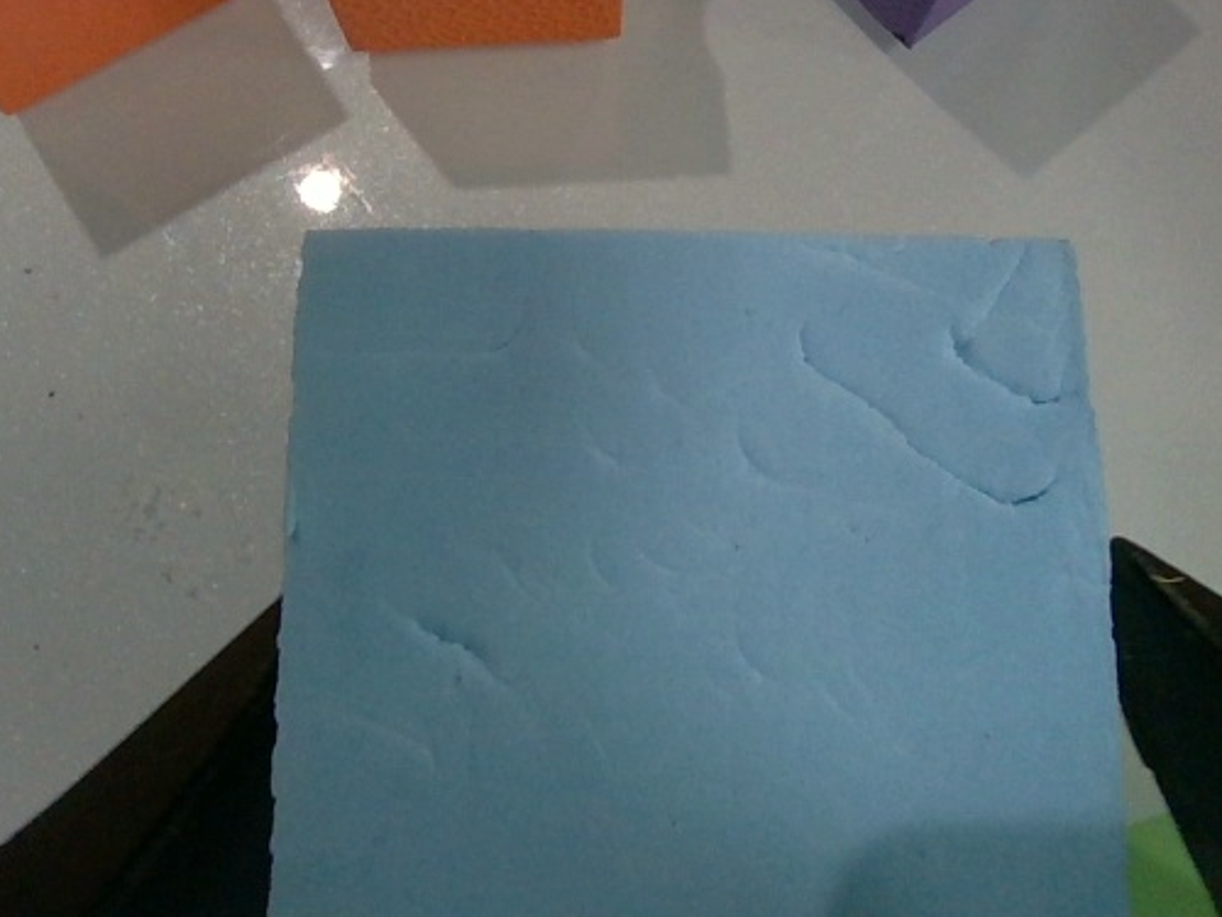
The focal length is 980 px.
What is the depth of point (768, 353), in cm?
7.5
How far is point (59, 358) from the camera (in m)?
0.202
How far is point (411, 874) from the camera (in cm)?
6.5
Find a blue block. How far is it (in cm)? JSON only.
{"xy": [697, 585], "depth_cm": 7.0}
